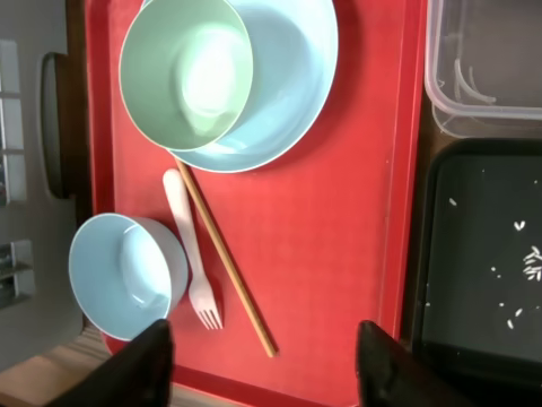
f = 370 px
Find the distance between the spot at 333,268 and the spot at 96,207. Give it in centimeters. Leave out the unit. Answer: 24.2
Compute the depth of the spot at 195,353 in camera coordinates. Give it in centimeters. Leave out the unit. Answer: 36.6
Verify: the spot at 96,207 has smaller depth from the camera than the spot at 333,268. (Y/N) Answer: N.
farther from camera: the spot at 514,243 than the spot at 37,231? (Y/N) Answer: N.
need distance the spot at 401,155 to the spot at 136,214
Give it in centimeters. Leave out the unit. Answer: 25.6
I want to know how far the spot at 136,214 is from the camera. Give it in centimeters. Leave out the unit. Answer: 36.8
Estimate the distance between the camera and the spot at 401,155. Give it in centimeters. Leave out the unit. Answer: 27.1
